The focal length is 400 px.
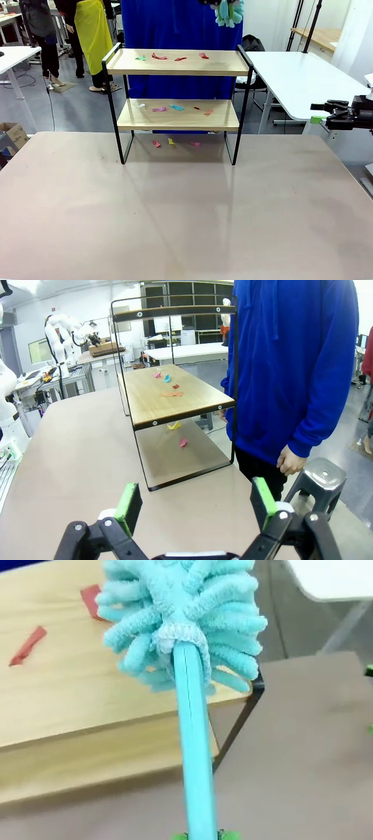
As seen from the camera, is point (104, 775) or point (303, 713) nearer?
point (104, 775)

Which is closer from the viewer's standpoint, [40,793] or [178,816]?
[40,793]

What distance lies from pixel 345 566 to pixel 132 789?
78.5 cm

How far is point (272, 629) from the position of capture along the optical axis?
191.8 cm

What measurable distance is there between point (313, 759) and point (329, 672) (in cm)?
19.7

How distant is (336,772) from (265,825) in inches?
6.85

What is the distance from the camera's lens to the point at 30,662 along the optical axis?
1.119ft

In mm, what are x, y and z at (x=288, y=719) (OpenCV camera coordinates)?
(191, 34, 728)

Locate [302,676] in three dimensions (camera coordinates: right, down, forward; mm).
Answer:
(232, -50, 774)

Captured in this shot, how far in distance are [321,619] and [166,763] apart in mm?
1724

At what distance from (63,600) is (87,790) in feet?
1.184

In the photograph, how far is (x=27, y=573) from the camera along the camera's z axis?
1.267ft

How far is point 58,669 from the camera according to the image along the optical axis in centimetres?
34.0

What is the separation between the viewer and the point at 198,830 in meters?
0.121

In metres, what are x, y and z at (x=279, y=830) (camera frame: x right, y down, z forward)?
(0.160, 0.219, 0.636)

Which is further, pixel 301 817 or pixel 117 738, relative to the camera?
pixel 301 817

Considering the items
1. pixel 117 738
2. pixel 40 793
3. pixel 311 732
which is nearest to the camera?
pixel 40 793

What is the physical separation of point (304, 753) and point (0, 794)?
0.517 metres

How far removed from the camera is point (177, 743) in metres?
0.512

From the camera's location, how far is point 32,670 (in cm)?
33.7

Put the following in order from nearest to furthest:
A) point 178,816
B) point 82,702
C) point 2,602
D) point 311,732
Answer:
point 82,702
point 2,602
point 178,816
point 311,732

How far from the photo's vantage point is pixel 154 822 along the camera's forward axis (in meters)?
0.621

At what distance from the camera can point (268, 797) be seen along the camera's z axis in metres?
0.659
